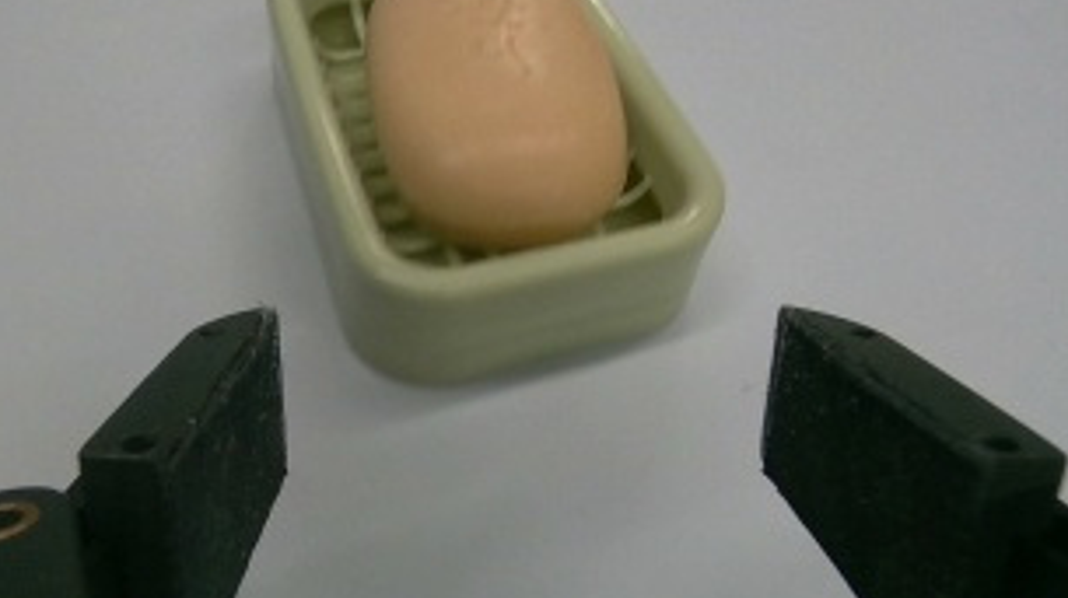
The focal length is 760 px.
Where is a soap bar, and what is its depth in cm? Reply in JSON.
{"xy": [498, 113], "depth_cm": 15.9}
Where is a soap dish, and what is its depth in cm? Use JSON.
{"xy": [456, 312], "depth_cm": 15.3}
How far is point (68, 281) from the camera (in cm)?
18.1
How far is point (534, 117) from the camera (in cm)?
15.9
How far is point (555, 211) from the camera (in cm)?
15.9
